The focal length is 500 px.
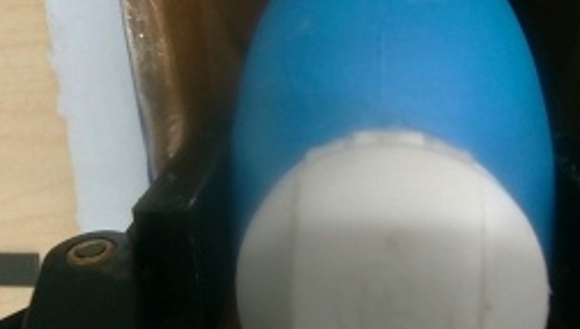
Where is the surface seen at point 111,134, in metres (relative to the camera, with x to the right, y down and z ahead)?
(-0.094, -0.016, 0.272)

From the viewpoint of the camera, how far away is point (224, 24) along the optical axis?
0.12 m

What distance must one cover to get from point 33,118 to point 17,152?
0.078 feet

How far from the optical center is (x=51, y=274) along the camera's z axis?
0.07 m

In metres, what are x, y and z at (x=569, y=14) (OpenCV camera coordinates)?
(0.078, -0.042, 0.131)

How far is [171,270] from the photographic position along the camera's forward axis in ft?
0.24

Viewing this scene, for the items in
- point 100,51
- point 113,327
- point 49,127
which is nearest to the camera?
point 113,327

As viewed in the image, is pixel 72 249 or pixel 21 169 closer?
pixel 72 249

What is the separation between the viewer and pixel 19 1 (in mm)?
279

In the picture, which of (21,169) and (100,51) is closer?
(100,51)

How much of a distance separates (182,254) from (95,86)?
8.68 inches

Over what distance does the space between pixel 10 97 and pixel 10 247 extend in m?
0.09

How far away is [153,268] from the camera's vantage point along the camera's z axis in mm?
75

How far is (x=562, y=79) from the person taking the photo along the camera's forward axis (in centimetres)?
14.0

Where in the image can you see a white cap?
(390,199)

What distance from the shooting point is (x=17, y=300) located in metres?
0.31

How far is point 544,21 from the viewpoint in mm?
150

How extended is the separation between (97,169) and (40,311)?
22.8cm
